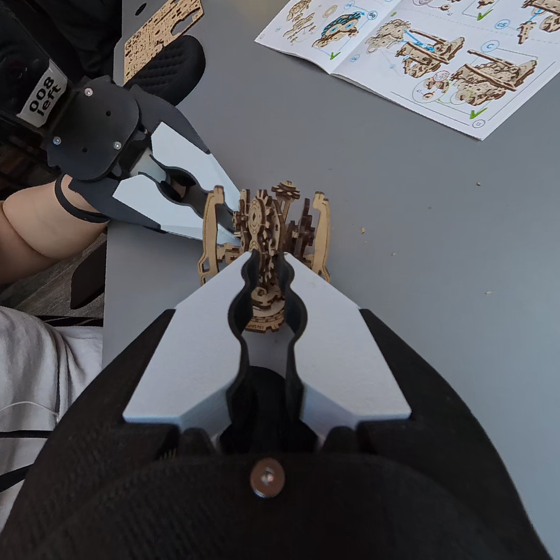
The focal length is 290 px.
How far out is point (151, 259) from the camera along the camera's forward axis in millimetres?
296

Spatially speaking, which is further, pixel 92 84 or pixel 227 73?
pixel 227 73

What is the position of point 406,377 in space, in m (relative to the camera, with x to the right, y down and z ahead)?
(0.032, 0.025, 0.073)

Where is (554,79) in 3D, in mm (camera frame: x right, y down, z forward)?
(160, -117, 172)

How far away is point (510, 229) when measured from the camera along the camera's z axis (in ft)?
0.514

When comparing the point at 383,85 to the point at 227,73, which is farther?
the point at 227,73

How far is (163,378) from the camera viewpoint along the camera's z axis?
0.235 ft

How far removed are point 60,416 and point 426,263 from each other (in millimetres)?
365

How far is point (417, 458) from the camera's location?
0.057 m

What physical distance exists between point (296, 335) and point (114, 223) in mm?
349

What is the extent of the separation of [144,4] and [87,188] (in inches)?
28.69

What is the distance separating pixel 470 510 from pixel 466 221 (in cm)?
15.8

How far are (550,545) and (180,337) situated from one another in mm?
162

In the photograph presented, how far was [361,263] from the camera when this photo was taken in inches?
7.45

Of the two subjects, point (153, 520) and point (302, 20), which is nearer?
point (153, 520)

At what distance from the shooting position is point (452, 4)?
0.724 ft

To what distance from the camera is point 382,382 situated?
2.84 inches

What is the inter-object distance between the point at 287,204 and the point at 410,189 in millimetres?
86

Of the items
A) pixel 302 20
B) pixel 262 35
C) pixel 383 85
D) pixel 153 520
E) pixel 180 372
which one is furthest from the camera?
pixel 262 35

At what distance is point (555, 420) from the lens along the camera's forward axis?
126 mm

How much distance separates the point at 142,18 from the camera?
0.614 metres

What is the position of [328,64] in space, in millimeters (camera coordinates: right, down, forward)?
(44, -197, 263)

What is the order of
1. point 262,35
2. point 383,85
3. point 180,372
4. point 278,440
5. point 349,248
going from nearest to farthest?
point 180,372 → point 278,440 → point 349,248 → point 383,85 → point 262,35
